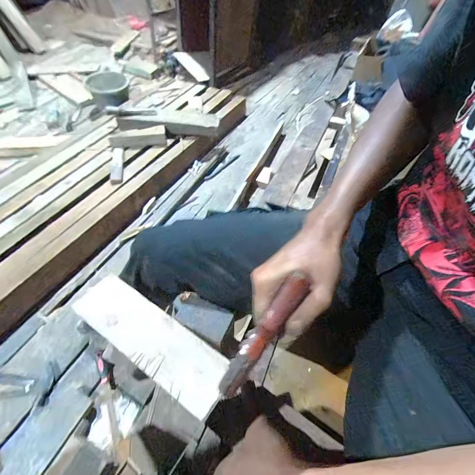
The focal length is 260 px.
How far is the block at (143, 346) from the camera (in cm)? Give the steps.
Edge pixels: (90, 287), (220, 399)
Real size ≈ 27.8 cm
Size in the image = √((220 − 90)² + (399 − 287)²) = 172 px
Distance from the camera = focal length × real size ÷ size in the image = 260 × 27.8 ÷ 172 = 42.0 cm
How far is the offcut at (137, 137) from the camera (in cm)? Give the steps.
Edge pixels: (109, 143), (166, 134)
Real size ≈ 30.9 cm
Size in the image = √((166 − 109)² + (143 − 134)²) = 58 px
Distance from the camera = focal length × real size ÷ size in the image = 260 × 30.9 ÷ 58 = 138.5 cm
